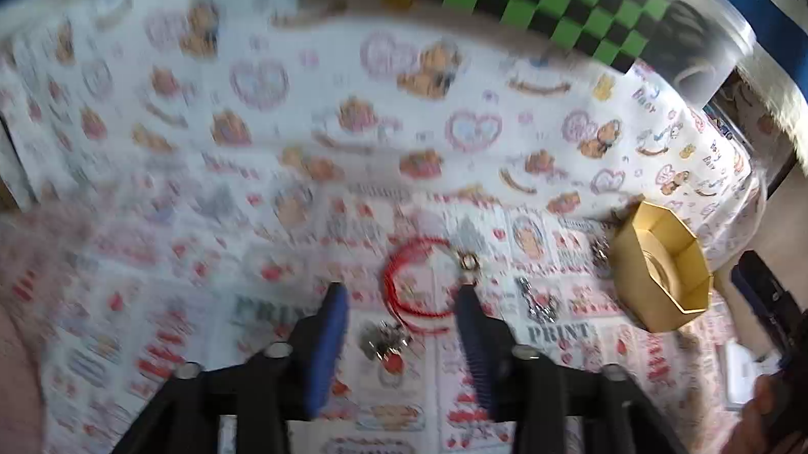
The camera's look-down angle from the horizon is 52°.
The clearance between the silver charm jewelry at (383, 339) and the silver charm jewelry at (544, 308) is 3 inches.
